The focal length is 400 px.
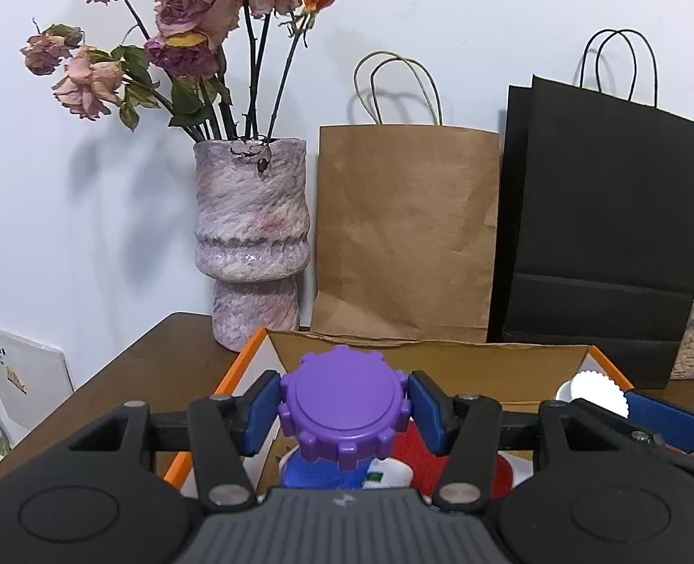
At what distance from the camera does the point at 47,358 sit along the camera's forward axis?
67.1cm

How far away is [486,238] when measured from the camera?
40.2 centimetres

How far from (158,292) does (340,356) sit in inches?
20.16

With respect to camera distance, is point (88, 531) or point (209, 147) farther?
point (209, 147)

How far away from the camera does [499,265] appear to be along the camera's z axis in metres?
0.412

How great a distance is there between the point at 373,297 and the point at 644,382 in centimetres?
35.8

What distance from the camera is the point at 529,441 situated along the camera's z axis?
9.7cm

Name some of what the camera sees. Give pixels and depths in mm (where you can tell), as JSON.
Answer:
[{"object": "orange-edged cardboard box", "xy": [243, 369], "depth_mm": 292}, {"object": "white cap", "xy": [597, 393]}, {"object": "brown paper bag", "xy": [406, 232], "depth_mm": 416}, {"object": "black paper bag", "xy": [607, 226], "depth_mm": 337}, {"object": "bottle", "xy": [346, 406], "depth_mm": 136}]

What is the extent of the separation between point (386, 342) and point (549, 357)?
6.37 inches

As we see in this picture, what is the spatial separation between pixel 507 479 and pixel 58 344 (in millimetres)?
841

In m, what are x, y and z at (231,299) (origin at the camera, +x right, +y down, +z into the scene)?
(-0.129, 0.020, 0.425)

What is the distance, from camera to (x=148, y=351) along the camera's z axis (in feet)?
1.403

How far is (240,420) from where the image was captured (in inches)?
4.11

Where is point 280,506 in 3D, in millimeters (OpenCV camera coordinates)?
(-11, 37, 56)

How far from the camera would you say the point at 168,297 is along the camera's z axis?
1.875 ft

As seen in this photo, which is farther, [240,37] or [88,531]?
[240,37]

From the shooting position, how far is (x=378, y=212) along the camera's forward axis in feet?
1.389

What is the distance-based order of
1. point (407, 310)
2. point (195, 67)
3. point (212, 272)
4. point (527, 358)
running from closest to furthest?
point (195, 67) < point (527, 358) < point (212, 272) < point (407, 310)
